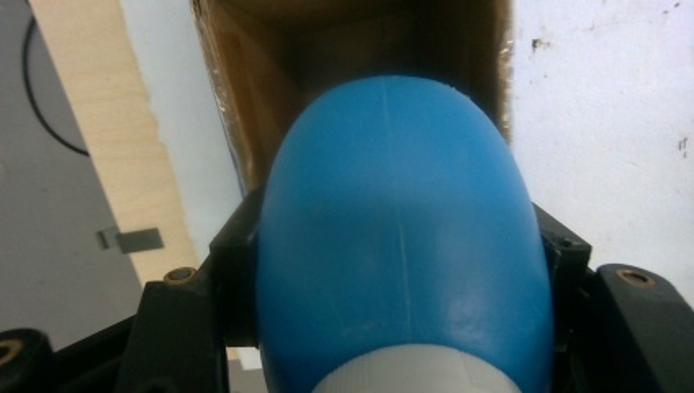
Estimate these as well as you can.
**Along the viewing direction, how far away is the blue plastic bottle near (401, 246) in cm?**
Approx. 6.5 centimetres

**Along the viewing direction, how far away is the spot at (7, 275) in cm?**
Approx. 110.0 centimetres

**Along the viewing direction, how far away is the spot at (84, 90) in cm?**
Approx. 30.5 centimetres

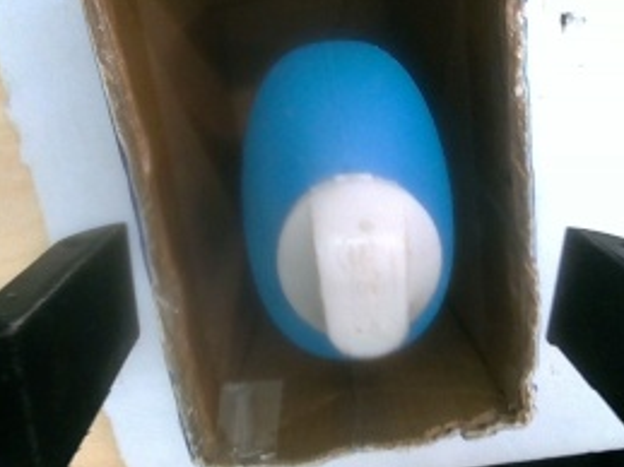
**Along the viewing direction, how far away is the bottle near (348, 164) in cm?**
Approx. 8.9 centimetres

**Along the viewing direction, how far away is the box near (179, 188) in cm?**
Approx. 15.7 centimetres

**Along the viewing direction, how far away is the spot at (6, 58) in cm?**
Approx. 28.8 centimetres

